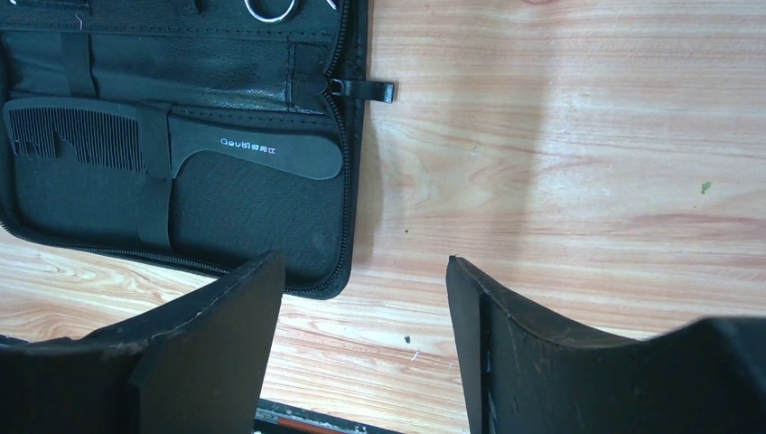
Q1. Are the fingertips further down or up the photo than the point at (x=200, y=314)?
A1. up

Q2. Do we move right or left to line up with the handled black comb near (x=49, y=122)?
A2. left

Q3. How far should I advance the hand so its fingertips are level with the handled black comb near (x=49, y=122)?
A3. 0.097 m

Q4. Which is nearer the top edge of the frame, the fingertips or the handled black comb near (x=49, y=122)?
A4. the handled black comb near (x=49, y=122)

